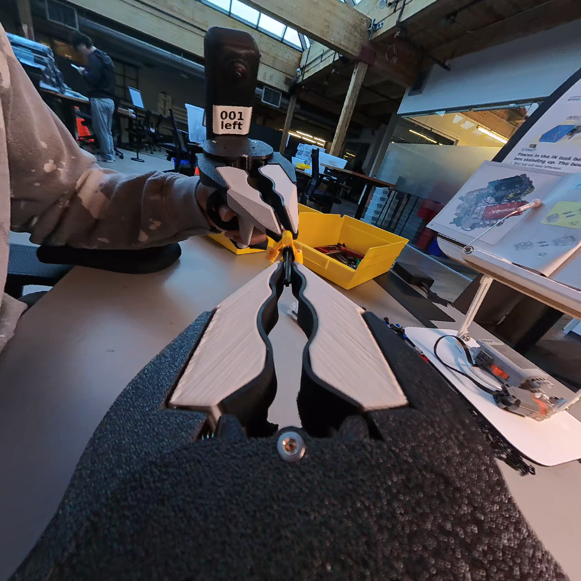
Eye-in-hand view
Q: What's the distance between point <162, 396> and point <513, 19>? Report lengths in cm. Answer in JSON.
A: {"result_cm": 600.1}
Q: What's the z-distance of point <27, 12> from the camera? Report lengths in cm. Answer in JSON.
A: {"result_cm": 459.4}
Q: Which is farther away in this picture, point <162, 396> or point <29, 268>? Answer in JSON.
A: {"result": "point <29, 268>"}
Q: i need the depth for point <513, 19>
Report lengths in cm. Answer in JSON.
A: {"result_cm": 342.7}
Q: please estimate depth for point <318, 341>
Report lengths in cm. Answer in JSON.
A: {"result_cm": 8.3}
